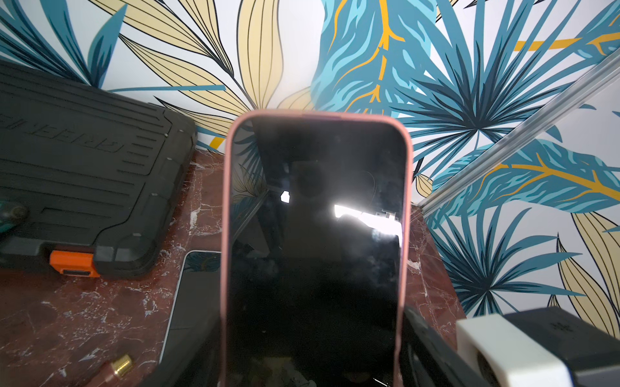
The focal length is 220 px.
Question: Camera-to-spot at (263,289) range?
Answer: The spot at (263,289) has a depth from the camera of 3.3 inches.

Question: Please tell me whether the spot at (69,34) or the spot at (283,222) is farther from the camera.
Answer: When the spot at (69,34) and the spot at (283,222) are compared by camera distance, the farther is the spot at (69,34).

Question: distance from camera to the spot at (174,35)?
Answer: The spot at (174,35) lies at roughly 13.3 inches from the camera.

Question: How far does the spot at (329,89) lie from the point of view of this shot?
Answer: In camera coordinates, the spot at (329,89) has a depth of 17.0 inches.

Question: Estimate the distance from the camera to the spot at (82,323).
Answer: The spot at (82,323) sits 10.3 inches from the camera.

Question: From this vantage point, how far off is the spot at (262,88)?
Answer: The spot at (262,88) has a depth from the camera of 16.3 inches.

